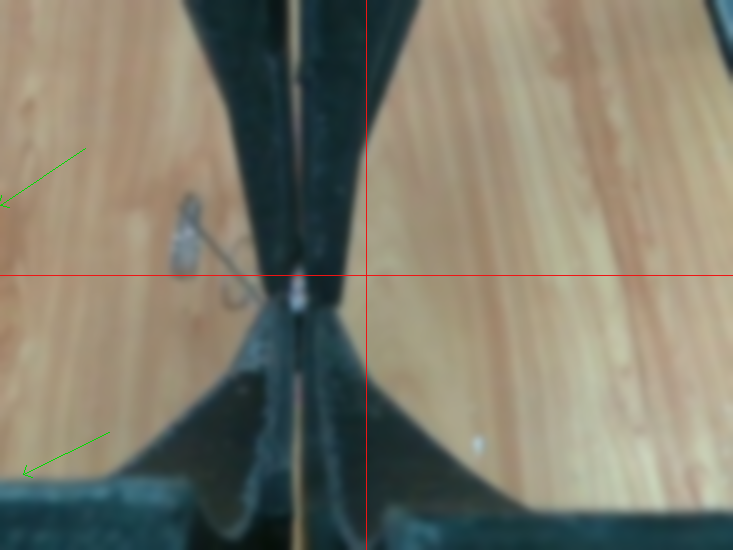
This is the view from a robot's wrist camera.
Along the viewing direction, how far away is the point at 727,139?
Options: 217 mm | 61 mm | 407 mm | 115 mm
407 mm
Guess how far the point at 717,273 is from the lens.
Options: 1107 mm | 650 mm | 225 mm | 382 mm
382 mm
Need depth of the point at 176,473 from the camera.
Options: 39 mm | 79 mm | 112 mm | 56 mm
79 mm
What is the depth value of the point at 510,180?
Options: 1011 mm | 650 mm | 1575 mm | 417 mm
417 mm
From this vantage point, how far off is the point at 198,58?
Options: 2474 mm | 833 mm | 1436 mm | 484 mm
484 mm
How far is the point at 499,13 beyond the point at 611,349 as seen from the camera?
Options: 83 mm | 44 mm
83 mm
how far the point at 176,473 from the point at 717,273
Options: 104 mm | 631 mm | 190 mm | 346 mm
346 mm
